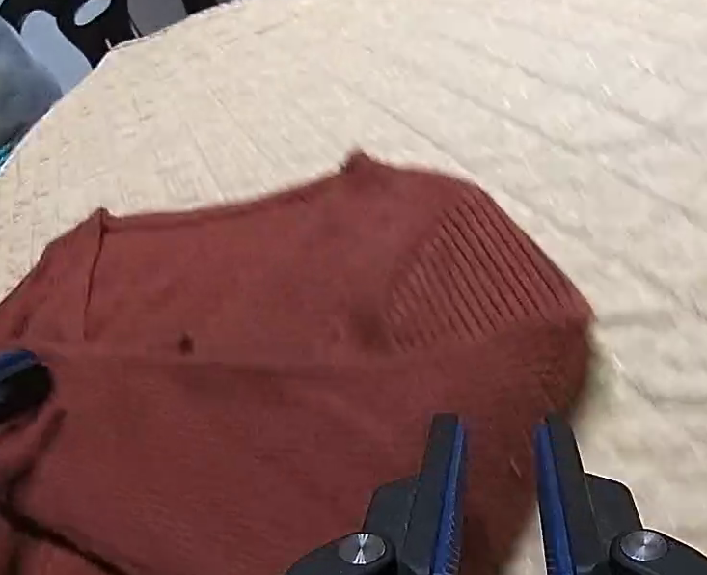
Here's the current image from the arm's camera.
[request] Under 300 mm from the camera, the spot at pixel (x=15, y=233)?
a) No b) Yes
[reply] a
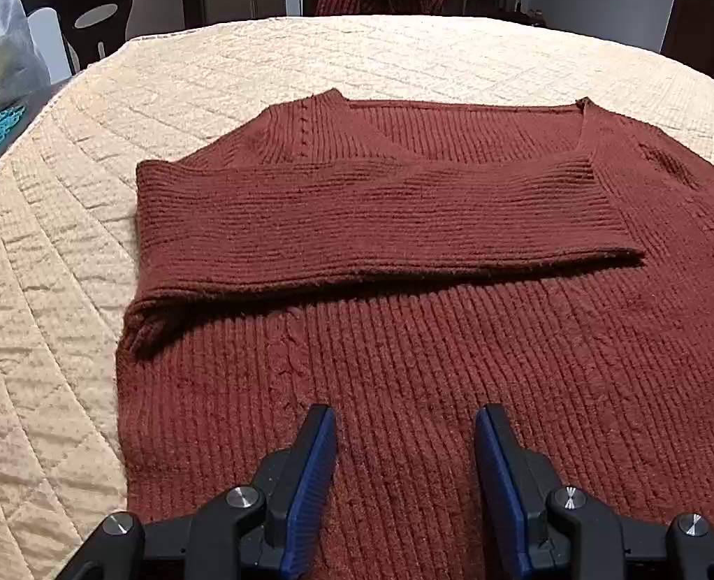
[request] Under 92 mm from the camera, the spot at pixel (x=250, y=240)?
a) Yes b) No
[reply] b
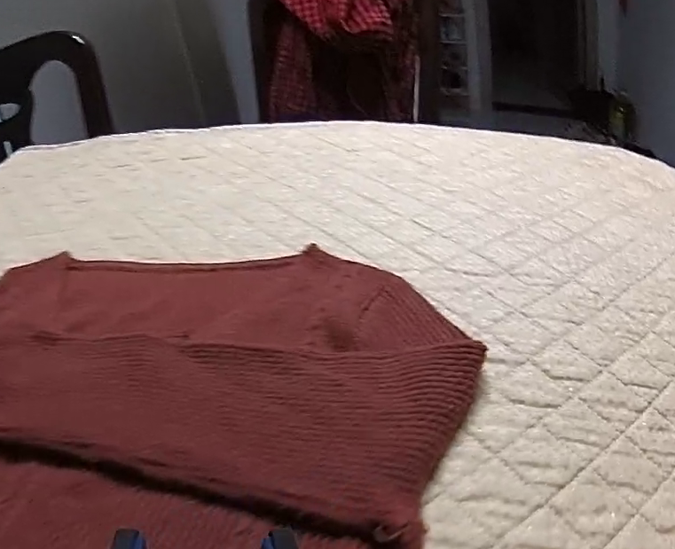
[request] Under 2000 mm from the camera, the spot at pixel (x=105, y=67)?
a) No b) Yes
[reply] b
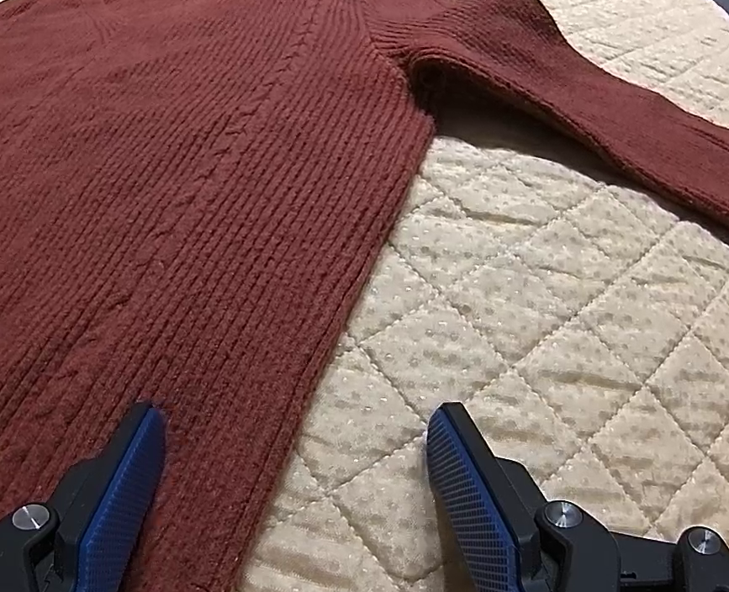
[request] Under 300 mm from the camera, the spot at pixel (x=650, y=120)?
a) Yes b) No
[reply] a
